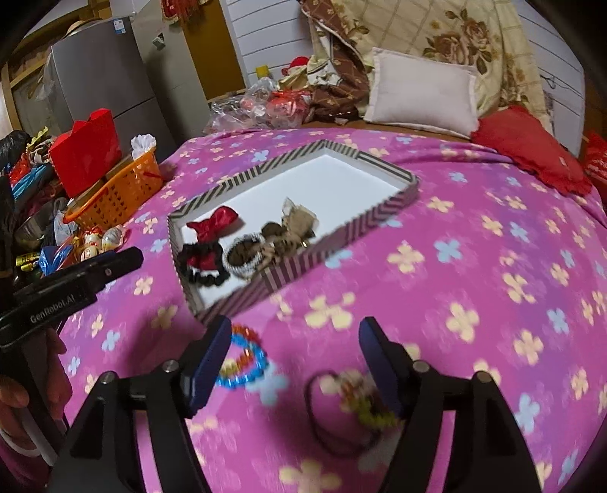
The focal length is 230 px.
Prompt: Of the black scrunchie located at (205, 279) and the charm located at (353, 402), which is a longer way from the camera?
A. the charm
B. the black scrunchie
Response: B. the black scrunchie

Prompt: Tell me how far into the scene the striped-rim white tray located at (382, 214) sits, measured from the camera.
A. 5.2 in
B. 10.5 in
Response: B. 10.5 in

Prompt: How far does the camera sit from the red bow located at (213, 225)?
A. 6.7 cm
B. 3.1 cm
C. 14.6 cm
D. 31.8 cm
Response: D. 31.8 cm

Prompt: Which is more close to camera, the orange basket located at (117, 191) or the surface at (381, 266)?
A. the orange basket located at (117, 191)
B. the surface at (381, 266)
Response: B. the surface at (381, 266)

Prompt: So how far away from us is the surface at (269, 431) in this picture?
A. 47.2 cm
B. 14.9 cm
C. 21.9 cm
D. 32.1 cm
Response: B. 14.9 cm

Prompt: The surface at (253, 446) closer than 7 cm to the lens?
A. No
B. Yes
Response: A. No

